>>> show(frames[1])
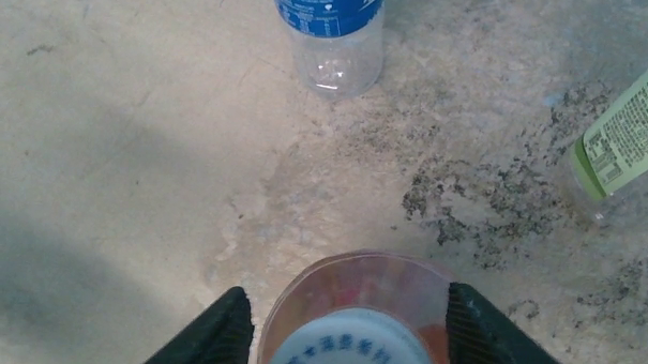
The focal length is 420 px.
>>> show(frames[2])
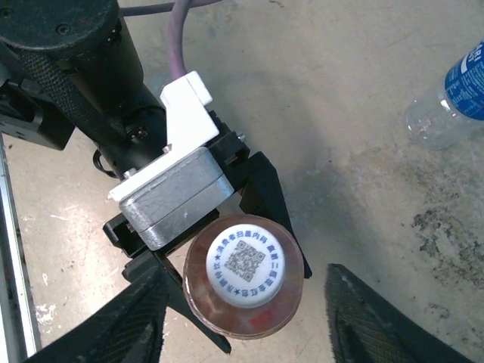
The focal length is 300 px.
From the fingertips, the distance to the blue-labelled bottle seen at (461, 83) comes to 27.6 cm.
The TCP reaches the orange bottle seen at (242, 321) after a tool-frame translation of 0.1 cm to the left, 2.6 cm down and 0.4 cm forward.
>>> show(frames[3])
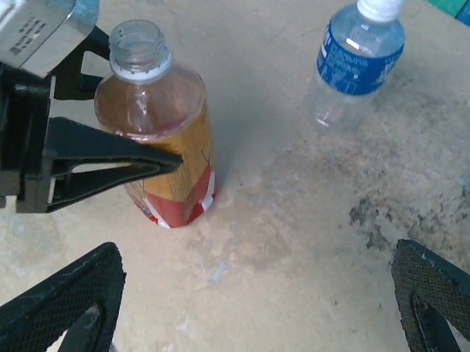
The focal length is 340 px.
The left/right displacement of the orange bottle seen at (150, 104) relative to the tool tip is 5.8 cm to the left.
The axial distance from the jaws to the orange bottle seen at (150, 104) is 10.1 cm.
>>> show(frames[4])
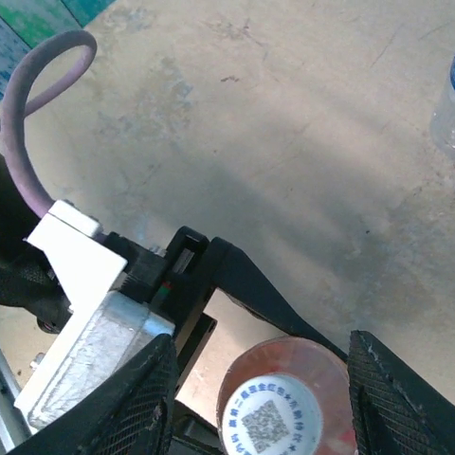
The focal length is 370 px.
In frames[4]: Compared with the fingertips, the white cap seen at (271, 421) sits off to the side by 0.3 cm to the right.
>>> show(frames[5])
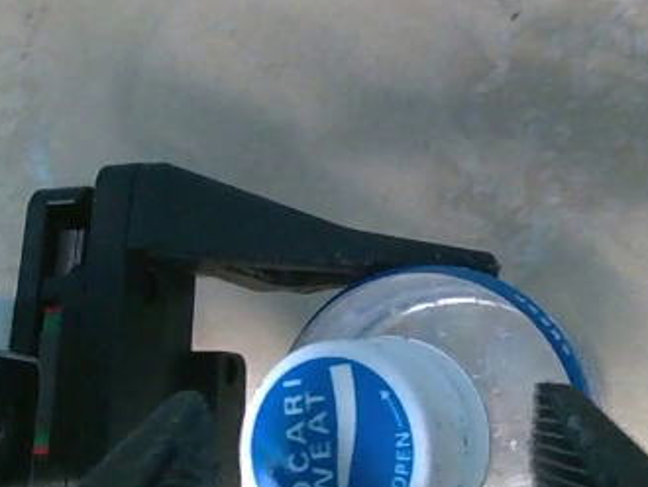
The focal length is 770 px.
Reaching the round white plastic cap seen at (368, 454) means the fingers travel 0.1 cm to the left, 0.4 cm down and 0.0 cm back.
